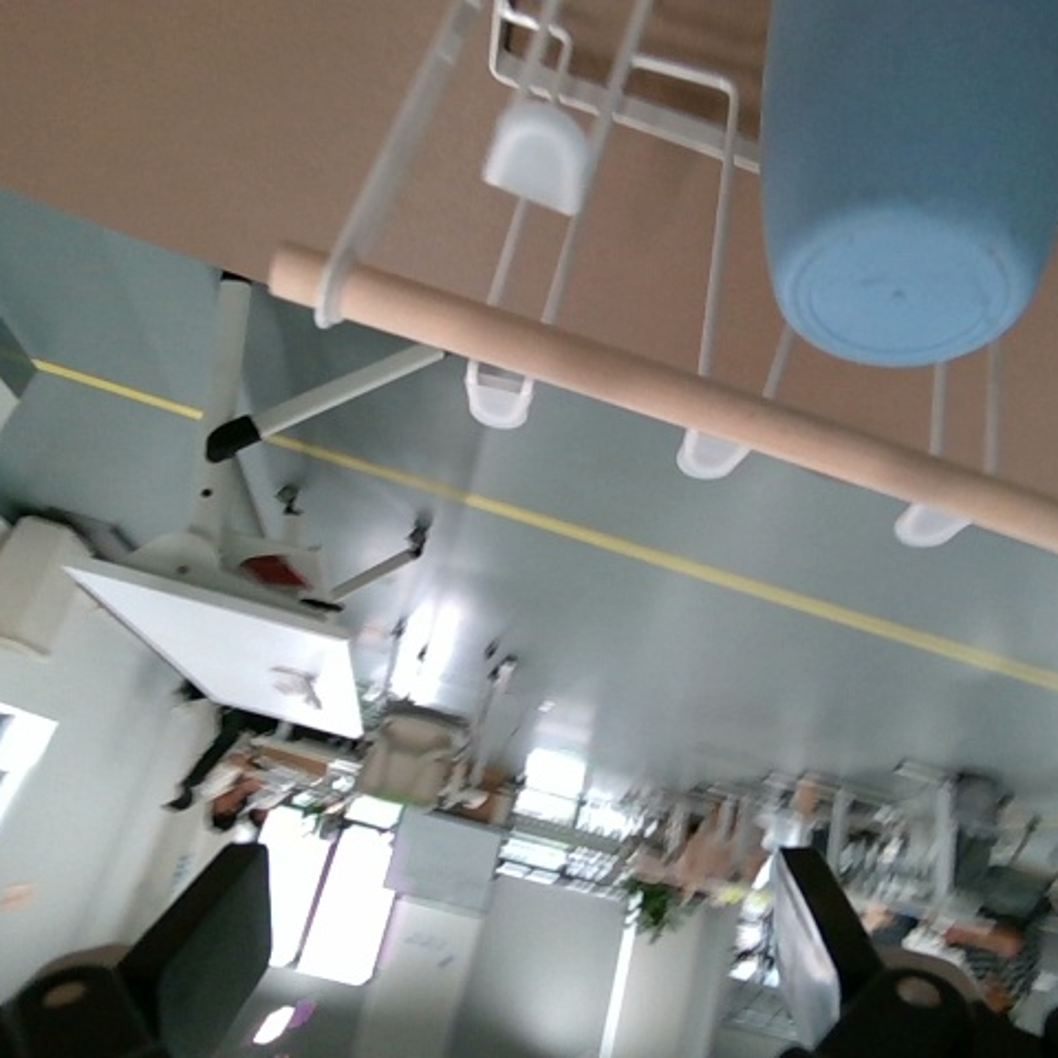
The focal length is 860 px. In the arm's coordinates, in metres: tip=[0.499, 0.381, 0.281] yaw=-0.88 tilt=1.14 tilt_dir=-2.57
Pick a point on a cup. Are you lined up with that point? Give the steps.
Cup: at (926, 190)
Going straight down, the gripper lands: above the picture
Offset right in the picture: about 0.049 m
Offset up in the picture: about 0.040 m (measured parallel to the ground, though from here the point appears below the landing spot)
Picture right, in the arm's axes = (cos(yaw), sin(yaw)) = (cos(-0.88), sin(-0.88)) = (0.637, -0.771)
Picture up, in the arm's axes = (-sin(yaw), cos(yaw)) = (0.771, 0.637)
Move = offset right * picture right + offset up * picture up = 0.049 * (0.637, -0.771) + 0.040 * (0.771, 0.637) = (0.062, -0.012) m
Target = tip + move = (0.499, 0.381) + (0.062, -0.012) = (0.561, 0.369) m
Length of the move = sqrt(0.062^2 + (-0.012)^2) = 0.063 m
Lined up (within 0.02 m)? 0.063 >= 0.02, so no
